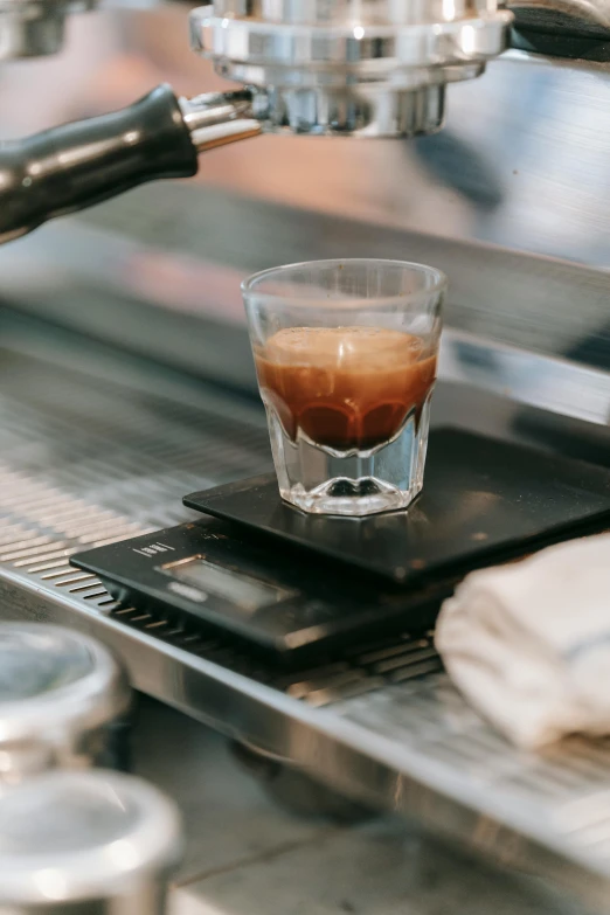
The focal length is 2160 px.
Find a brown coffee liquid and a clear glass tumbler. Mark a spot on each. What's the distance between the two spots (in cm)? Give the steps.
Brown coffee liquid: at (344, 381), depth: about 75.9 cm
Clear glass tumbler: at (347, 379), depth: about 75.9 cm
Gap across the image: about 0.1 cm
Depth gap = 75.9 - 75.9 = 0.0 cm
Straight-line distance = sqrt(gap across the image^2 + depth gap^2) = sqrt(0.1^2 + 0.0^2) = 0.1 cm
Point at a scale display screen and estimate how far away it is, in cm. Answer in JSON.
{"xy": [227, 583], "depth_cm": 72.6}
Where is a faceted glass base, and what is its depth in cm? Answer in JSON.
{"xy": [351, 471], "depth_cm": 76.8}
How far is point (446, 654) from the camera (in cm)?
69.0
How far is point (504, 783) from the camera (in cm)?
63.7
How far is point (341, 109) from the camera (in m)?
0.707
